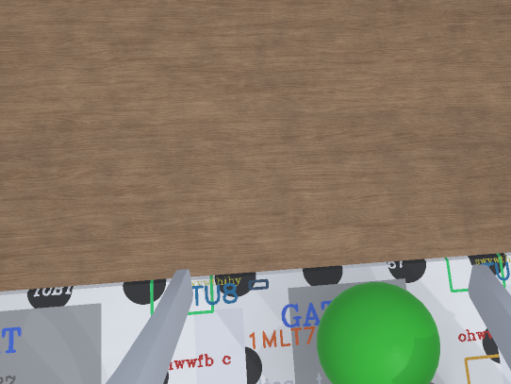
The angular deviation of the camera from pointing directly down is 14 degrees.
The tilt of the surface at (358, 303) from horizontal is 52 degrees.
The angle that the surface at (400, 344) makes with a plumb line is 82 degrees.
